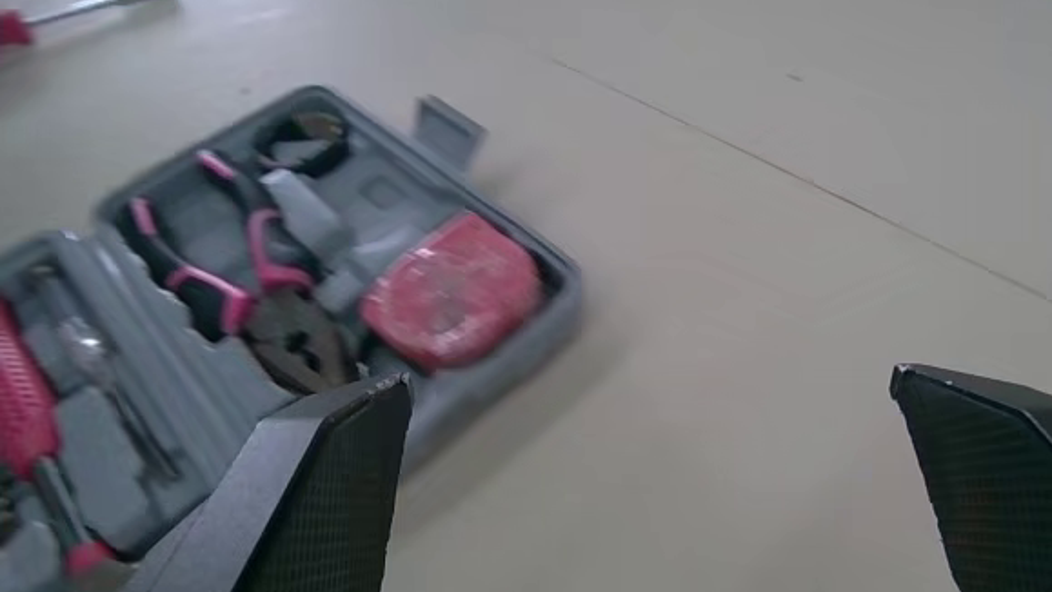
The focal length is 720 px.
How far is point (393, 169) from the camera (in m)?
0.305
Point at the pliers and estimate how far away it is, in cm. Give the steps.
Position in the image: (293, 336)
Opposite edges: (193, 325), (302, 246)
Apparent size = √((302 - 193)² + (325 - 246)²) = 135 px
Physical size ≈ 4.8 cm
Distance from the camera = focal length × physical size / apparent size = 720 × 4.8 / 135 = 25.6 cm
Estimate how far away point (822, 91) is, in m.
0.332
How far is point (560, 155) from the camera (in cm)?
31.8
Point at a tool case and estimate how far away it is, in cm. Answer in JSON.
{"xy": [195, 393], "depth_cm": 23.4}
